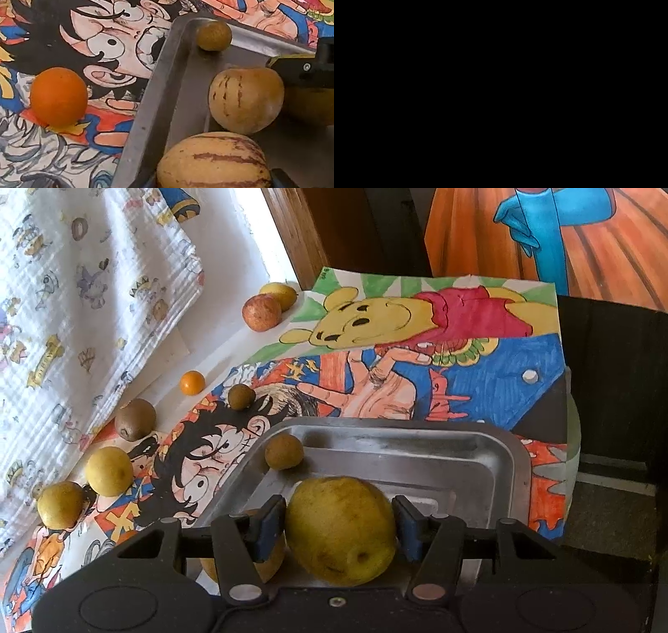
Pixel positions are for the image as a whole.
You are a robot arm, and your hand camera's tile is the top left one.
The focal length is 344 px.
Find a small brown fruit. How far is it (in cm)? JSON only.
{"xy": [213, 35], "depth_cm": 27.9}
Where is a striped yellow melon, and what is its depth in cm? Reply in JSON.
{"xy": [214, 186], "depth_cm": 12.4}
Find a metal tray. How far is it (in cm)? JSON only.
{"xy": [146, 105], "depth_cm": 19.9}
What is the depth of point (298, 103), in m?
0.224
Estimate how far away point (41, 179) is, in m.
0.147
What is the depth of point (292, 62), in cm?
19.9
